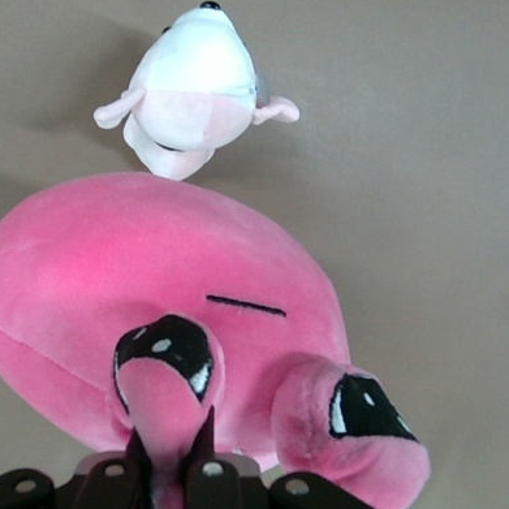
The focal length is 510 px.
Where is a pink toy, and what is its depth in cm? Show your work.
Location: (141, 301)
Edges: (25, 201), (368, 503)
Apparent size = √((368 − 25)² + (503 − 201)²) = 457 px
Actual size ≈ 18.1 cm
Depth = focal length × actual size / apparent size = 510 × 18.1 / 457 = 20.2 cm
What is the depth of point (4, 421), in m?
0.58
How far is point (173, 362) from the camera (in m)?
0.16
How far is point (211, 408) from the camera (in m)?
0.16
